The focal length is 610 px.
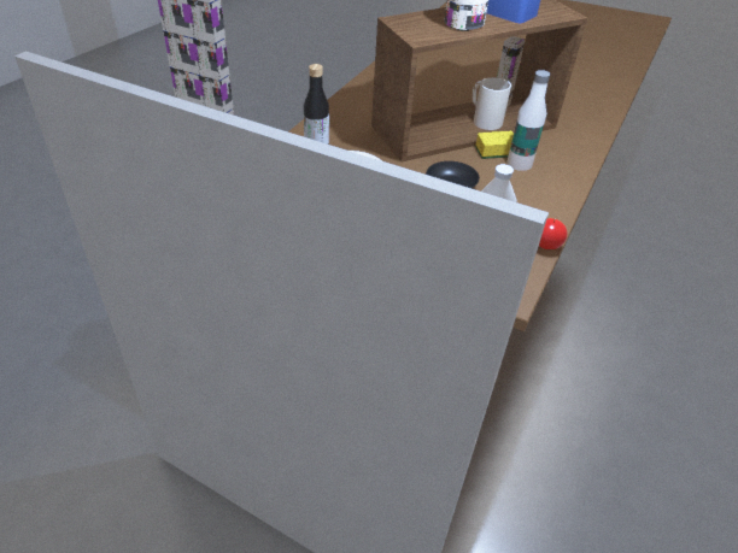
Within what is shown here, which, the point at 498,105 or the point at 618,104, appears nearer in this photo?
the point at 498,105

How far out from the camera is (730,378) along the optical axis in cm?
191.4

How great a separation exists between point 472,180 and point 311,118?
0.399 m

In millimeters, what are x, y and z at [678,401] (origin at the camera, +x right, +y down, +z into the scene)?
(879, 358, 1842)

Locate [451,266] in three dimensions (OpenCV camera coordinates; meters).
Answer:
(0.090, -0.011, 0.688)

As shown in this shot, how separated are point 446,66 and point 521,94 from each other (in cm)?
29.1

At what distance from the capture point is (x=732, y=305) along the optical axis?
7.024ft

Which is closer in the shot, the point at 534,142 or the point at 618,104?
the point at 534,142

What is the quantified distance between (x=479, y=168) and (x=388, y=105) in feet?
0.874

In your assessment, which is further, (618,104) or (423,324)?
(618,104)

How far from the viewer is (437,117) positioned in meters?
1.642

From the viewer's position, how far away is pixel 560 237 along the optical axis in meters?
1.249

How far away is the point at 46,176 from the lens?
2504mm

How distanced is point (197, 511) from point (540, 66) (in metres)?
1.436

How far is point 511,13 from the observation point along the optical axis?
1415 millimetres

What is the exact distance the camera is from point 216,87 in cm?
243.3

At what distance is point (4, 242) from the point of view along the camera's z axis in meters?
2.186
